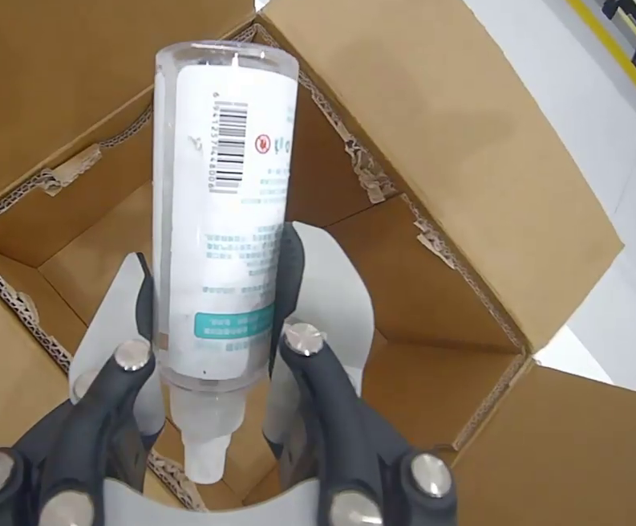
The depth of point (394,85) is 28 centimetres.
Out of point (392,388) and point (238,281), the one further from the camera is point (392,388).
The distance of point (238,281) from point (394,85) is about 23 centimetres.
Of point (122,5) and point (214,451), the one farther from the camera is point (122,5).
